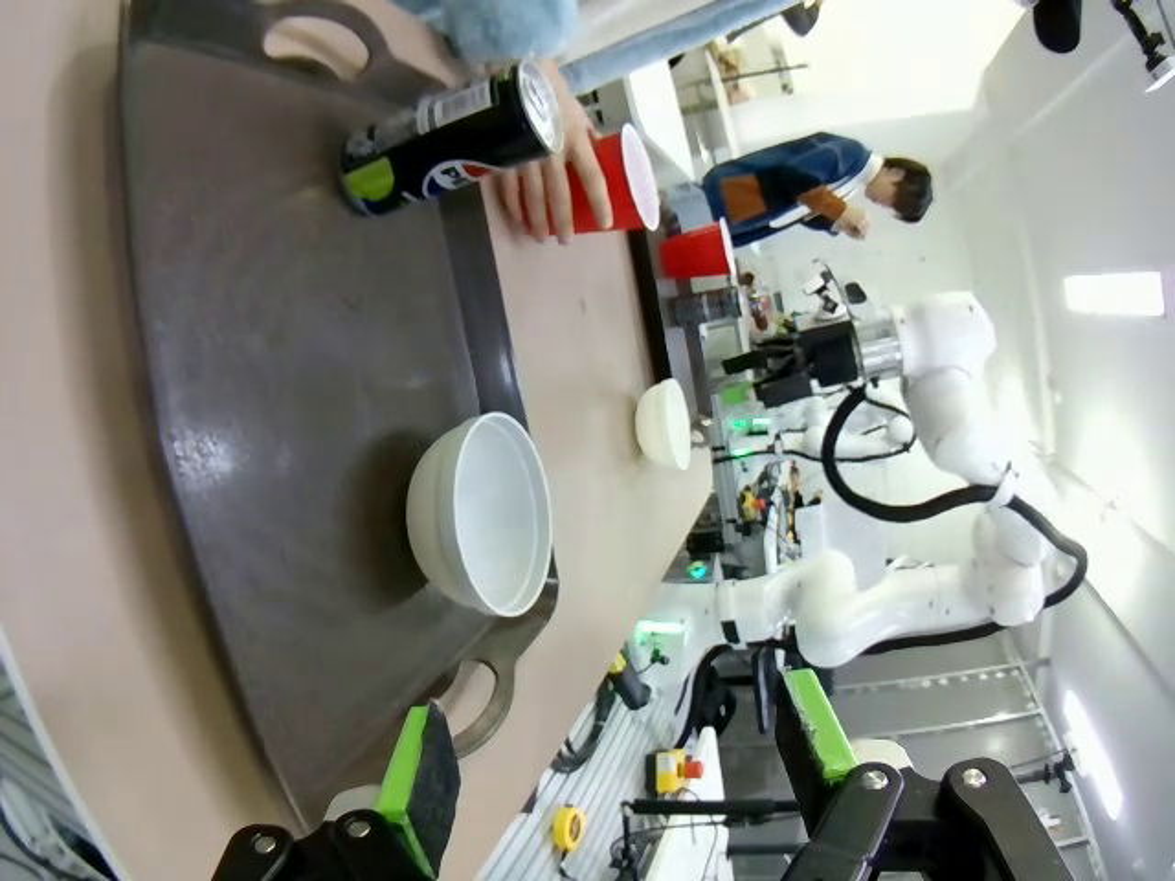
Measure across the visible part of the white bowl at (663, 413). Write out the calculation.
Physical size ≈ 9.9 cm
Edges: (659, 383), (666, 465)
Size in the image = √((666 - 659)² + (465 - 383)²) = 82 px
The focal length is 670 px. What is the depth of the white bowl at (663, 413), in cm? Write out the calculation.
Depth = focal length × physical size / size in the image = 670 × 9.9 / 82 = 80.9 cm
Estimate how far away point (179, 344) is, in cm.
22.4
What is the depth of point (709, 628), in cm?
113.9
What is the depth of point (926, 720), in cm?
346.5
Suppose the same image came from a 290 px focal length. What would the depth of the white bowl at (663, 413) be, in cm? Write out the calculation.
Depth = focal length × physical size / size in the image = 290 × 9.9 / 82 = 35.0 cm
